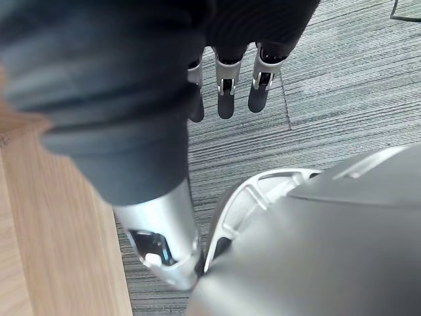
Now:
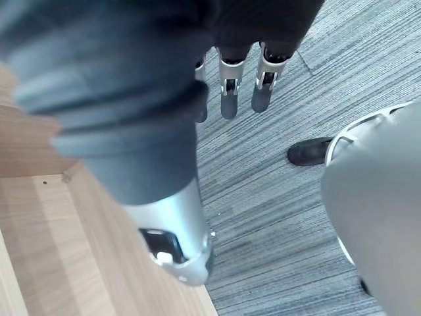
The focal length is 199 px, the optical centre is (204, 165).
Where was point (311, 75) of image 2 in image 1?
[289, 129]
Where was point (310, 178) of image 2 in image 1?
hidden
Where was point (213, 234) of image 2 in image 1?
hidden
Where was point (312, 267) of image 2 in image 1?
hidden
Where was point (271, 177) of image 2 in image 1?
hidden
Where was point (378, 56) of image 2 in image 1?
[354, 135]
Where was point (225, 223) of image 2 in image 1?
hidden
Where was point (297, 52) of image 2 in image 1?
[284, 100]
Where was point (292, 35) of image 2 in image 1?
on the gripper
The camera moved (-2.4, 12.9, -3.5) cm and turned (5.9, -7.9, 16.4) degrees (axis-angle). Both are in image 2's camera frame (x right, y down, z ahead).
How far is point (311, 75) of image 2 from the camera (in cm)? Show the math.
Same point in image 1: (289, 129)
Lens distortion: small
Without the rotation = (289, 129) rotated by (-5.9, 7.9, -16.4) degrees = (309, 120)
Disparity in y = 120 − 75 = 45 px
Pixels from centre = 120 − 165 = -45 px
Depth = (focal length × move down − pixels from centre × move ahead) / disparity = (199 × 12.9 − (-45) × (-3.5)) / 45 = (2567.1 − 157.5) / 45 = 2409.6 / 45 = 53.5 cm
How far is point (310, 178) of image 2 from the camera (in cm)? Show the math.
Same point in image 1: hidden, so can't triangulate
Depth ≈ 54.1 cm
